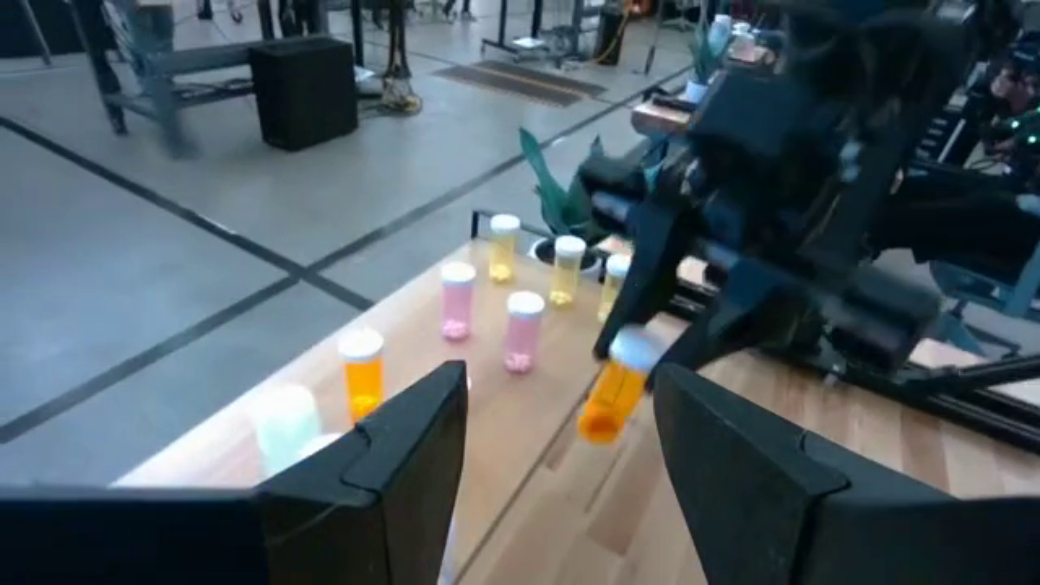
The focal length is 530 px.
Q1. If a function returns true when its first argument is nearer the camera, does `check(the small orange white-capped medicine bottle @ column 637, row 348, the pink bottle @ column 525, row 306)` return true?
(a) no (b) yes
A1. b

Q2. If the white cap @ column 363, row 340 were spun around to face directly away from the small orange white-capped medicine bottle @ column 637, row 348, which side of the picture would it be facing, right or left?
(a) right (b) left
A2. b

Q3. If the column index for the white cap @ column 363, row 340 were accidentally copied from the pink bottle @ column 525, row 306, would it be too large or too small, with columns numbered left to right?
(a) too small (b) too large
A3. b

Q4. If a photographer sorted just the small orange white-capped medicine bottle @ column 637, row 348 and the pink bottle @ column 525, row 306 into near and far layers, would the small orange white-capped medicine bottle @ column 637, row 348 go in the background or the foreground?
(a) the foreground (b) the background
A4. a

